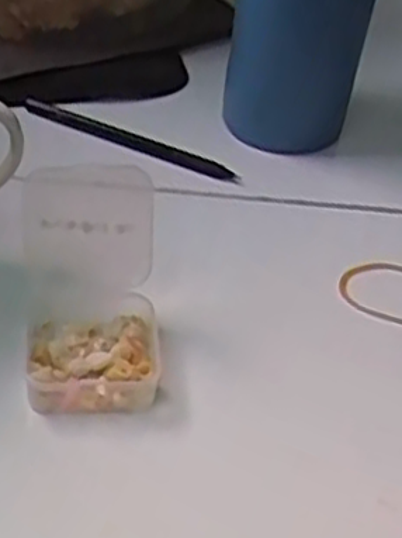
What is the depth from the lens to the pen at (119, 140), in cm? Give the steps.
Edges: (23, 102), (238, 178)
Actual span across the line of sight ≈ 13.2 cm
Span in pixels = sqrt((238 - 23)^2 + (178 - 102)^2) = 228 px
Focal length ≈ 860 px
Depth = focal length * actual span / span in pixels = 860 * 13.2 / 228 = 49.8 cm
